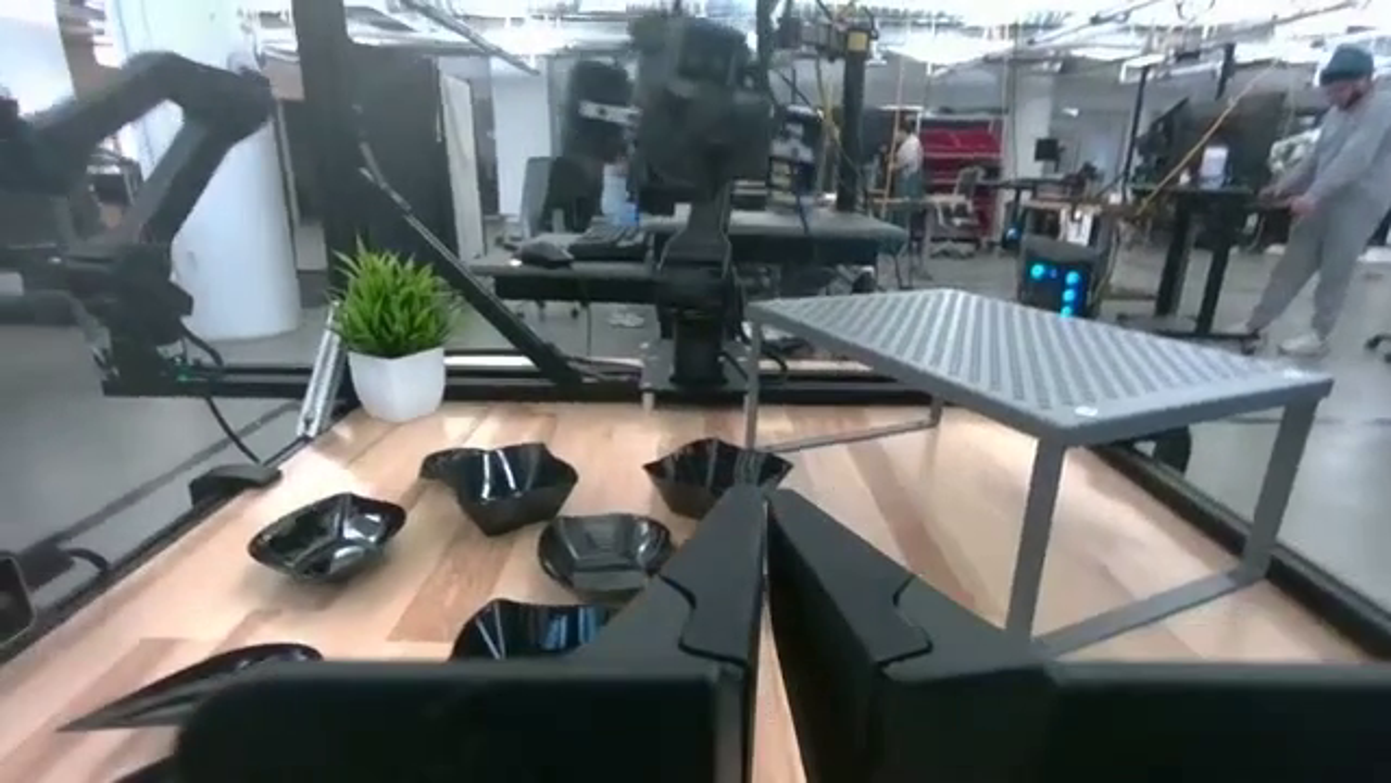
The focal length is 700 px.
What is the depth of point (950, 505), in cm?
54.5
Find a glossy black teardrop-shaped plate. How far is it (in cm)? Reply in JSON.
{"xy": [170, 697], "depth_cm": 32.8}
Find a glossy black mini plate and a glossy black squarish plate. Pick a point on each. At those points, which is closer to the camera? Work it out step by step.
Glossy black mini plate: pixel (327, 540), depth ≈ 44.9 cm
Glossy black squarish plate: pixel (707, 466), depth ≈ 55.5 cm
Compare the depths: 44.9 < 55.5
Closer: glossy black mini plate
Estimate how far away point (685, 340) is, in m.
0.76
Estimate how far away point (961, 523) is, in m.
0.52
